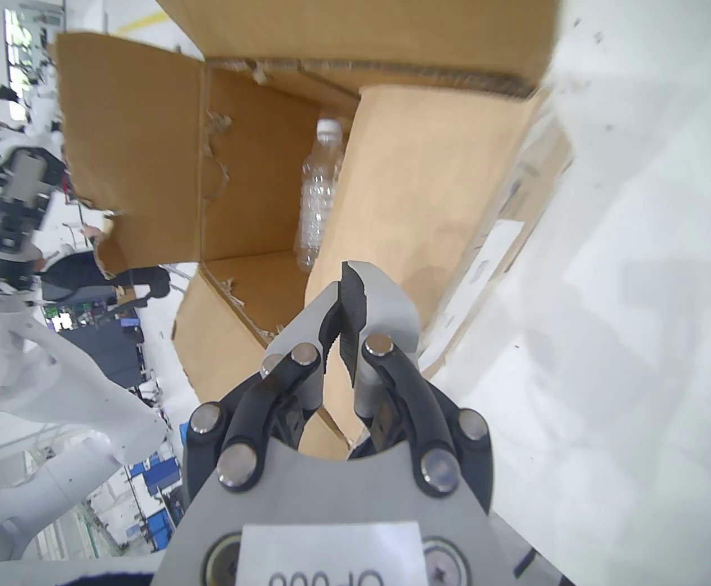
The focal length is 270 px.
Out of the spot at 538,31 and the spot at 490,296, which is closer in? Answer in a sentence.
Pretty sure it's the spot at 538,31.
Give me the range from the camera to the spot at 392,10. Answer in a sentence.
It's 9.2 cm away.
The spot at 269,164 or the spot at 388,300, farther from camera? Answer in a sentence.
The spot at 269,164 is further away.
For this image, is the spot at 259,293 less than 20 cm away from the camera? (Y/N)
N
